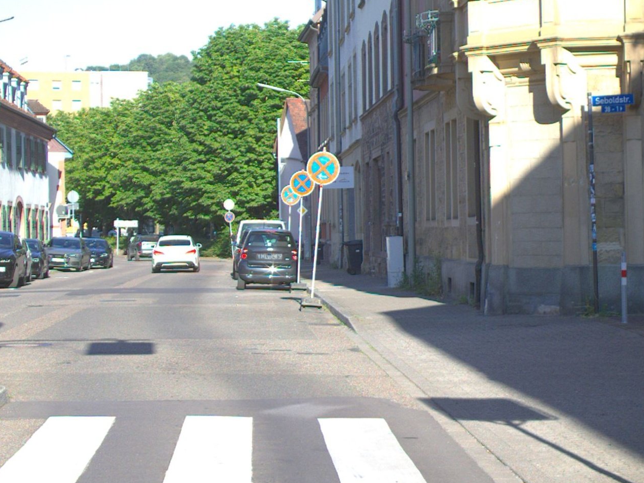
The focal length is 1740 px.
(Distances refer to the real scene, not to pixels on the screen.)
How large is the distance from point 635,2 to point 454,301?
7381mm

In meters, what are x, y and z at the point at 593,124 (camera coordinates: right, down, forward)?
(4.01, -1.72, 25.73)

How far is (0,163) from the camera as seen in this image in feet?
240

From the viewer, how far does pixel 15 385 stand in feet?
53.3

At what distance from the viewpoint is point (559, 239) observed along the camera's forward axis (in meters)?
26.3

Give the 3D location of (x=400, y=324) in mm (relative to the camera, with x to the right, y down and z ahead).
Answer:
(1164, 1217, 25775)

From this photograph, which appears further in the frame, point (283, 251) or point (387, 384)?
point (283, 251)

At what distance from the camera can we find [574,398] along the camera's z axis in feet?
48.5

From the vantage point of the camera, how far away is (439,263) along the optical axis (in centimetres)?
3691

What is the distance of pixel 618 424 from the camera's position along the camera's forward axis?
12.9 metres

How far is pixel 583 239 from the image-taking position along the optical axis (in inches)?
1019

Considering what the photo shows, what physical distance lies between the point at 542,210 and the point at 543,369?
29.1 feet

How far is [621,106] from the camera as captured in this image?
25.1 meters

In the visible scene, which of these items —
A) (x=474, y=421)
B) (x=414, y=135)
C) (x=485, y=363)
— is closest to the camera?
(x=474, y=421)

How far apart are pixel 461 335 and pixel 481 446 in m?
11.0

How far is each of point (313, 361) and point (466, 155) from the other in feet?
45.5

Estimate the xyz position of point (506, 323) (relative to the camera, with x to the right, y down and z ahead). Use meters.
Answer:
(2.63, 1.16, 24.85)

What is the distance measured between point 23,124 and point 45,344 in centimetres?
5708

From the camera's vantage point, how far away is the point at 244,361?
1950cm

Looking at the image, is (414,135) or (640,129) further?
(414,135)

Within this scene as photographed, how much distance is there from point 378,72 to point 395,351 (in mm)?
33246

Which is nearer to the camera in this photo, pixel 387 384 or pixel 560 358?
pixel 387 384

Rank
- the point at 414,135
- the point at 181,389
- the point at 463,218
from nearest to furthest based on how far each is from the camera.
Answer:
the point at 181,389 → the point at 463,218 → the point at 414,135
